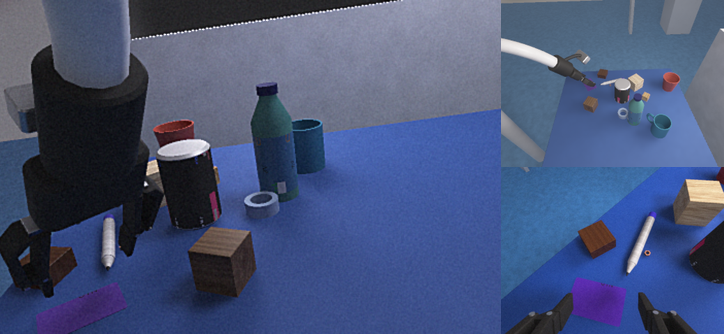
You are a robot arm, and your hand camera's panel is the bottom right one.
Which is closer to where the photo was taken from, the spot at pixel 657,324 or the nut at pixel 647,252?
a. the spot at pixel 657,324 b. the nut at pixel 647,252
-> a. the spot at pixel 657,324
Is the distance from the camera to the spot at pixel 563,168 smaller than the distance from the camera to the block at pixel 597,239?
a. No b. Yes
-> a. No
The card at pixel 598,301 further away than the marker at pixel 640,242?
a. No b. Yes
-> a. No
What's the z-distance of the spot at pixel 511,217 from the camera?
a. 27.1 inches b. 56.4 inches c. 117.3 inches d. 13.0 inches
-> b. 56.4 inches
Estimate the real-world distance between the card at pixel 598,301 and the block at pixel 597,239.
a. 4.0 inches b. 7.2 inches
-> a. 4.0 inches
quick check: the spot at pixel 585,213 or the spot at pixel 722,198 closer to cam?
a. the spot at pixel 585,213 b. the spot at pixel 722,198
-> b. the spot at pixel 722,198
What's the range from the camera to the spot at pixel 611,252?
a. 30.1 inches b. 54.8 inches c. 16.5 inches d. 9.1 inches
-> d. 9.1 inches
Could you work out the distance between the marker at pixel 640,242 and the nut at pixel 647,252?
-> 0.9 inches
